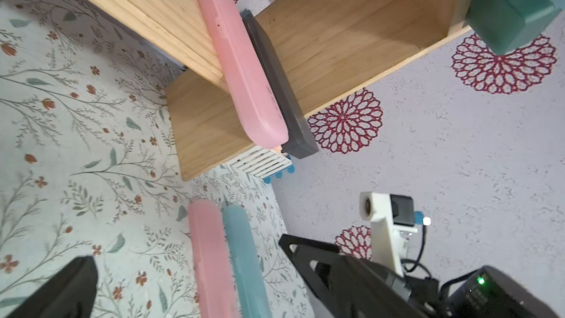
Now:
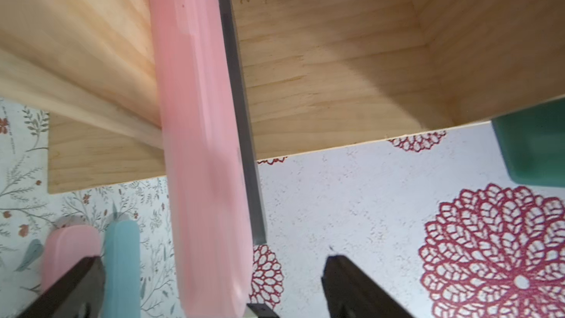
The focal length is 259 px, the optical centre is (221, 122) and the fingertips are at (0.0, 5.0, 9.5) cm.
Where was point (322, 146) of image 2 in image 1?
[347, 88]
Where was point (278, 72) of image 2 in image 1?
[305, 54]
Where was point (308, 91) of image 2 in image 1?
[329, 58]
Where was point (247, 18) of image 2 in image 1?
[276, 31]
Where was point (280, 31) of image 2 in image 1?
[299, 29]
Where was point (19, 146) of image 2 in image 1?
[163, 152]
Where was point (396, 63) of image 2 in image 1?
[387, 14]
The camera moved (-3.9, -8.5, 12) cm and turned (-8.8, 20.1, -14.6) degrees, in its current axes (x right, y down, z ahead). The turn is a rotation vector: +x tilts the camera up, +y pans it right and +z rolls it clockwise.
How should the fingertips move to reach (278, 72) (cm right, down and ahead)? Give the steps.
Match in image 1: (305, 54)
Lens distortion: small
Corrected for the turn = (305, 54) rotated by (8.8, -20.1, 14.6) degrees = (233, 27)
Disparity in x = 233 - 278 = -45 px
Pixels from centre = 233 - 221 = 12 px
Depth = (focal length · move right - pixels from centre · move ahead) / disparity = (259 · (-3.9) - 12 · 12) / (-45) = (-1010.1 - 144) / (-45) = -1154.1 / (-45) = 25.6 cm
Right of the camera ≈ 5.7 cm
Down from the camera ≈ -4.7 cm
From the fingertips = (right, down, depth) - fingertips = (5.7, -4.7, 25.6) - (0.0, 5.0, 9.5) = (5.7, -9.7, 16.1) cm
Between the fingers? no
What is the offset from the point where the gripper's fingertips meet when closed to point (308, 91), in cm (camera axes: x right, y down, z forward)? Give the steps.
Match in image 1: (329, 58)
Lens distortion: small
Corrected for the turn = (329, 58) rotated by (8.8, -20.1, 14.6) degrees = (252, 39)
Disparity in x = 252 - 308 = -56 px
Pixels from centre = 252 - 221 = 31 px
Depth = (focal length · move right - pixels from centre · move ahead) / disparity = (259 · (-3.9) - 31 · 12) / (-56) = (-1010.1 - 372) / (-56) = -1382.1 / (-56) = 24.7 cm
Right of the camera = (x - centre x) · depth / focal length = (308 - 221) · 24.7 / 259 = 8.3 cm
Down from the camera = (y - centre y) · depth / focal length = (91 - 122) · 24.7 / 259 = -3.0 cm
From the fingertips = (right, down, depth) - fingertips = (8.3, -3.0, 24.7) - (0.0, 5.0, 9.5) = (8.3, -8.0, 15.2) cm
Between the fingers? no
